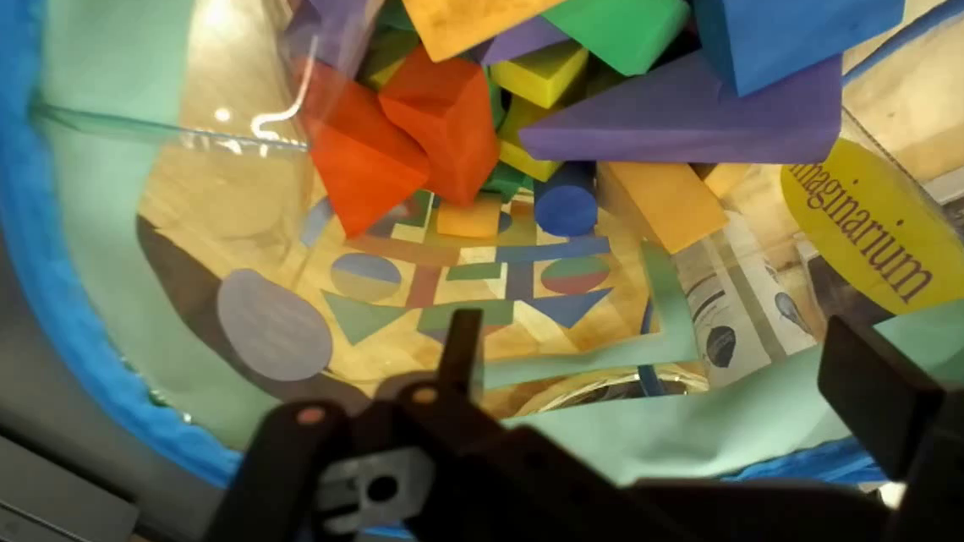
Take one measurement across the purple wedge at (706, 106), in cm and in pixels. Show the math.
True size ≈ 12.1 cm
Edges: (574, 104), (839, 110)
Size in the image = sqrt((839 - 574)^2 + (110 - 104)^2) = 265 px
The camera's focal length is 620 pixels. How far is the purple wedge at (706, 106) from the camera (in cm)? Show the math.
Depth = focal length * true size / size in the image = 620 * 12.1 / 265 = 28.3 cm
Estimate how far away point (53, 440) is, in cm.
203.7
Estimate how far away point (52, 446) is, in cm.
205.7
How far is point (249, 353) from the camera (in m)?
0.24
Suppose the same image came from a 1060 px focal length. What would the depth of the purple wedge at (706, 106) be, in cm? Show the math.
Depth = focal length * true size / size in the image = 1060 * 12.1 / 265 = 48.4 cm
